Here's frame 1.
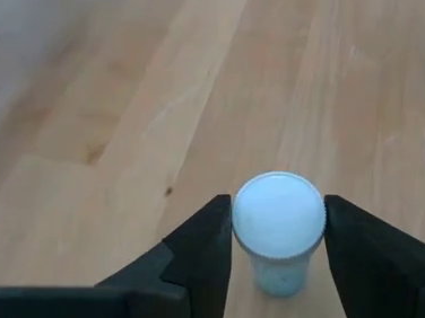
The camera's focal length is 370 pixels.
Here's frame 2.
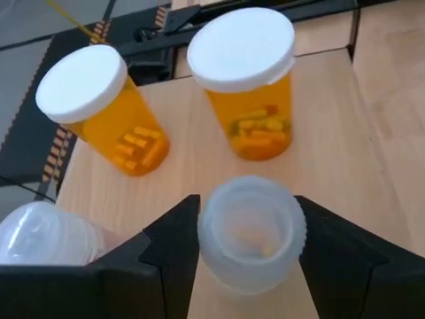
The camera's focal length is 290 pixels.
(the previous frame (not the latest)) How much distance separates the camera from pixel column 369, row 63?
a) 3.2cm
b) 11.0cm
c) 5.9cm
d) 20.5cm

d) 20.5cm

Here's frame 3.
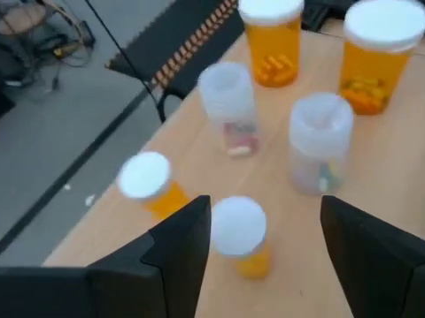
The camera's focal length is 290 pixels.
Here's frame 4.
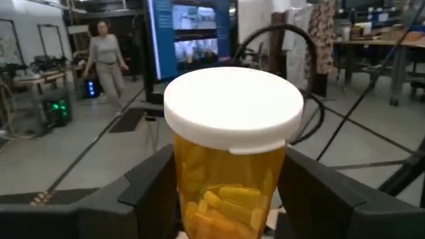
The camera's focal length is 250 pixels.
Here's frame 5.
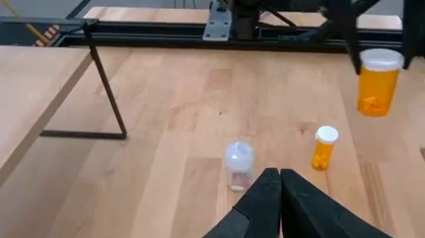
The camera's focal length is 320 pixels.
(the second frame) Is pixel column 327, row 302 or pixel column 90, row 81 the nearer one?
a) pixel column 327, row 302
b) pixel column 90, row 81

a) pixel column 327, row 302

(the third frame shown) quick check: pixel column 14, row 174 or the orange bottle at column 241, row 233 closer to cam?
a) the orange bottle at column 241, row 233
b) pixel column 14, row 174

a) the orange bottle at column 241, row 233

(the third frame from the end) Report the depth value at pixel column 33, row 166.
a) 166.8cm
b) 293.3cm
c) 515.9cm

a) 166.8cm

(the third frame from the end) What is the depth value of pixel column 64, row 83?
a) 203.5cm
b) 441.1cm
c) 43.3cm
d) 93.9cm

a) 203.5cm

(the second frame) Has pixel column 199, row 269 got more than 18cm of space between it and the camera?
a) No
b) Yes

a) No

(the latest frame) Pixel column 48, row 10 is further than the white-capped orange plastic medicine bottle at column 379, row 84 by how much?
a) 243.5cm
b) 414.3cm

a) 243.5cm

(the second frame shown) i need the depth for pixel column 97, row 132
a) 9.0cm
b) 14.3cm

b) 14.3cm

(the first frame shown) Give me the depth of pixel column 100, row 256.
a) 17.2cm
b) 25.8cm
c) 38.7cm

a) 17.2cm

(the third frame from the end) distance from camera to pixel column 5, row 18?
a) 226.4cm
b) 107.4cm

a) 226.4cm

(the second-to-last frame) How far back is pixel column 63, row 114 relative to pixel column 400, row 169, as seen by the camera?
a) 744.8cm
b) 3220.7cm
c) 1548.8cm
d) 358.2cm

d) 358.2cm

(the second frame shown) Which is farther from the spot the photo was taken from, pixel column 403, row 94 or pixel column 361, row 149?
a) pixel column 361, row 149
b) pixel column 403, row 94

b) pixel column 403, row 94

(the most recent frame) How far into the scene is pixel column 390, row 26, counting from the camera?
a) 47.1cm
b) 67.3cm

b) 67.3cm

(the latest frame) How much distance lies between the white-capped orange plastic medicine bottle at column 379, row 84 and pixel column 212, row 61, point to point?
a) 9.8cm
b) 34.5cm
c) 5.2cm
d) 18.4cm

b) 34.5cm

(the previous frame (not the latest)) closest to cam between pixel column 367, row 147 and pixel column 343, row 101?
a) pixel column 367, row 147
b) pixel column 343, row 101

a) pixel column 367, row 147

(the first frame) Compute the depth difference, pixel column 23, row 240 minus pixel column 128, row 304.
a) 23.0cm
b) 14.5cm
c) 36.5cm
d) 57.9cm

b) 14.5cm

